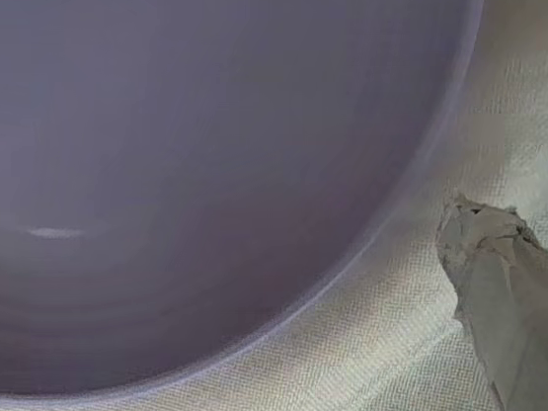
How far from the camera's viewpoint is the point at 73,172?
16.0cm

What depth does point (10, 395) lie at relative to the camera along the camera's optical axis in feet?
0.445

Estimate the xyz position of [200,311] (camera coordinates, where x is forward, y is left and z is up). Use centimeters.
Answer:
(14.4, 1.7, -2.4)

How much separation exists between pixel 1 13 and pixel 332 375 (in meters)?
0.128

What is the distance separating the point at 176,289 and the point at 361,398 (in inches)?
1.91

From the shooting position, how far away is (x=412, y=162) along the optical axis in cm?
13.2

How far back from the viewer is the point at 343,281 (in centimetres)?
14.6

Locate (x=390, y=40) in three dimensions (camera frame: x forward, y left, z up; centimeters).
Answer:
(14.7, -2.4, 3.5)

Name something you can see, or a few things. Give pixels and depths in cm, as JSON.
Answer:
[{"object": "plate", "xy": [79, 89], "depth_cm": 16.2}]

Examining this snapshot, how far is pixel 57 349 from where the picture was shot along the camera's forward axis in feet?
0.488

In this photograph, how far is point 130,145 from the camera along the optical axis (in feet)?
0.519

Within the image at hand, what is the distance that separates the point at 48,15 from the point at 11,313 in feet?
0.261

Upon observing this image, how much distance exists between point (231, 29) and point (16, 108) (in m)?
0.061

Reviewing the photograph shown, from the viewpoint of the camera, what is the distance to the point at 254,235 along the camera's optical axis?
0.146 m

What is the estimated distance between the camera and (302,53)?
15.2cm

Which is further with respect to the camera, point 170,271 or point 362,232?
point 170,271
